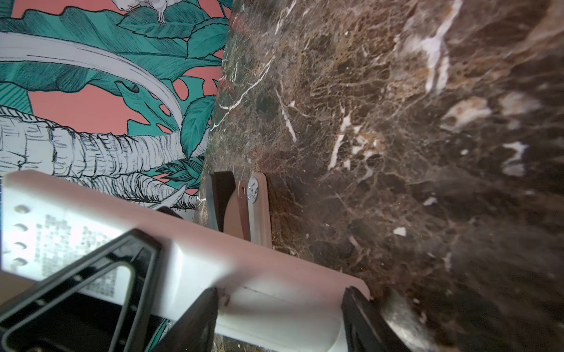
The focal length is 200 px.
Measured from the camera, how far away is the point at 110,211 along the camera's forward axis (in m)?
0.09

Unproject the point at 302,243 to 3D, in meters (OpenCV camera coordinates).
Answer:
(0.019, 0.048, 0.165)

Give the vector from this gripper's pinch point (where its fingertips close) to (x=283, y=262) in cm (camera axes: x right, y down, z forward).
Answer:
(0.3, -1.3, 0.3)

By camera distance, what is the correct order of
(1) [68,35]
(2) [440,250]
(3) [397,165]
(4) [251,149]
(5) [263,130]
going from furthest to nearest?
(1) [68,35] → (4) [251,149] → (5) [263,130] → (3) [397,165] → (2) [440,250]

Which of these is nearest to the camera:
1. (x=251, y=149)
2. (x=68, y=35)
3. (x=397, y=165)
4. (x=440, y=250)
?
(x=440, y=250)

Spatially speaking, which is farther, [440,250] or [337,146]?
[337,146]

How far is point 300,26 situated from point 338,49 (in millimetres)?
81

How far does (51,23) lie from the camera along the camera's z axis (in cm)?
37.6

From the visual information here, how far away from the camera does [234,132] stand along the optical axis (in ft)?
1.12

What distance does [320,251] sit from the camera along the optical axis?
147 millimetres

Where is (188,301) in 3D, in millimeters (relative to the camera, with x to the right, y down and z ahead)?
(-43, 53, 93)

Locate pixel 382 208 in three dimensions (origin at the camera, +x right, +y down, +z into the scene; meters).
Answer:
(0.059, 0.014, 0.114)

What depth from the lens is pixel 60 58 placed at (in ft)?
1.27

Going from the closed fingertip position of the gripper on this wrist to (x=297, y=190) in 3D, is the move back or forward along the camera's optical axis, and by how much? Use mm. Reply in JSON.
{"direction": "forward", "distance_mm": 85}

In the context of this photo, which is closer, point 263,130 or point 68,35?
point 263,130

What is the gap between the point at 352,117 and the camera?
5.52 inches

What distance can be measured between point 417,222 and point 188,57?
1.957ft

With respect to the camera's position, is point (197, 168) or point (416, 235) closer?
point (416, 235)

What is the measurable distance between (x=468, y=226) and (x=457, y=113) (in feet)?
0.16

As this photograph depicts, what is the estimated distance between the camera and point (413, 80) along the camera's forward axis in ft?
0.36

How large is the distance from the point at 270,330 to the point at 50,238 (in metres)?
0.11

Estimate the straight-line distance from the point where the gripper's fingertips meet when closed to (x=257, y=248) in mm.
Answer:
23

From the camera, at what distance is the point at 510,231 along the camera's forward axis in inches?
2.89

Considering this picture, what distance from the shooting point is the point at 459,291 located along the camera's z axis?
0.270 ft

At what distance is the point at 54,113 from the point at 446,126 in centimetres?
61.0

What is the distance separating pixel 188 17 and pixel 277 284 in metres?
0.63

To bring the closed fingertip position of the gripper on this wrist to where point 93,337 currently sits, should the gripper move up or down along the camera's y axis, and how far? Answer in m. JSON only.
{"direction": "down", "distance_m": 0.018}
